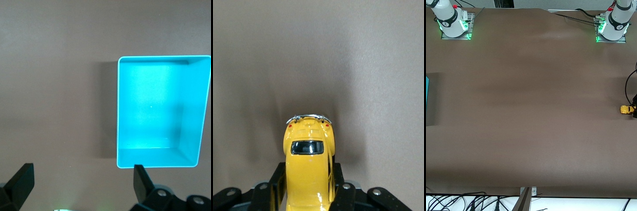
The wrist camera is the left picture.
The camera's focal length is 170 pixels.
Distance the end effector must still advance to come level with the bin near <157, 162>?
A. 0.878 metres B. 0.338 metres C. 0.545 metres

B

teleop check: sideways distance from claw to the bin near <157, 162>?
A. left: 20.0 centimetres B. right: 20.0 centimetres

B

